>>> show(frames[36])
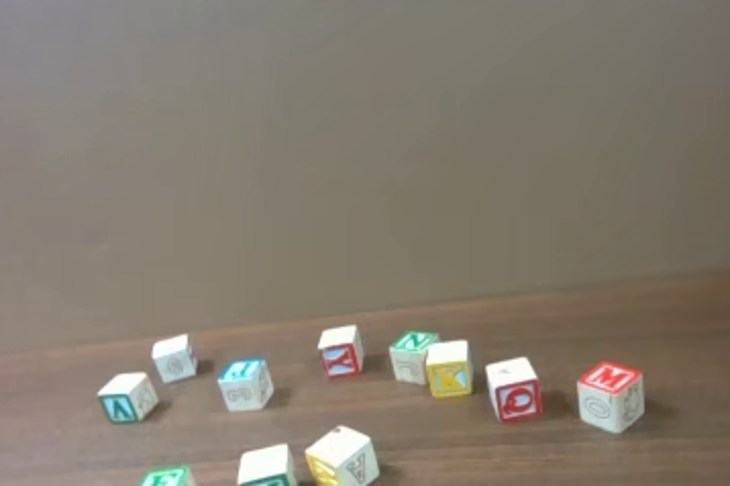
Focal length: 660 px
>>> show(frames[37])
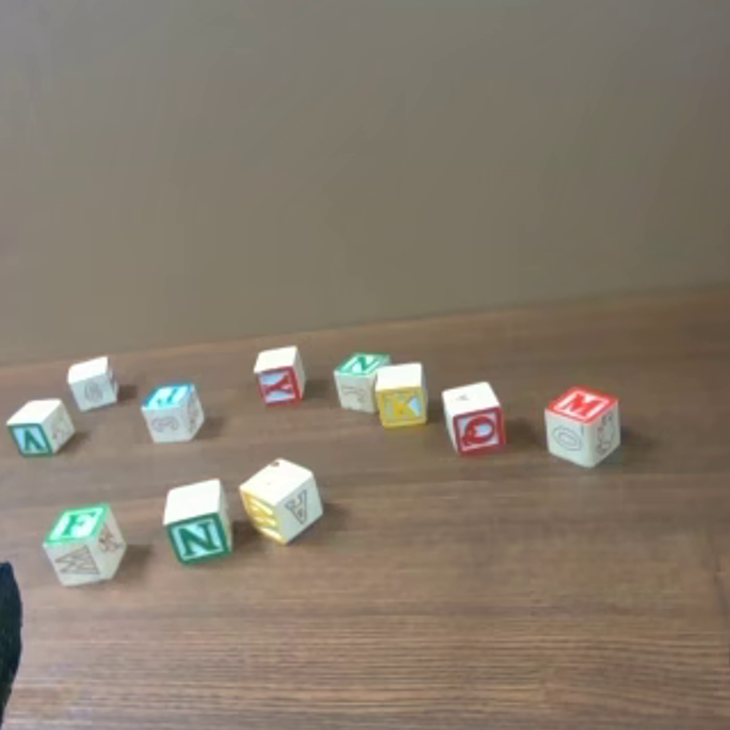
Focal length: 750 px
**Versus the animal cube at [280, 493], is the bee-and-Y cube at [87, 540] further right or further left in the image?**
Left.

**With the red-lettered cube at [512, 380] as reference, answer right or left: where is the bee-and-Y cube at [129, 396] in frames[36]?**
Left.

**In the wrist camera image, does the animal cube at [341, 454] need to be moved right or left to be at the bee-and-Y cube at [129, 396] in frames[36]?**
Left.

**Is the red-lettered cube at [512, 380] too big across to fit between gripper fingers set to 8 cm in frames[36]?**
No.

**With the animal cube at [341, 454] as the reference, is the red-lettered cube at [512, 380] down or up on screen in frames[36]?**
Up.

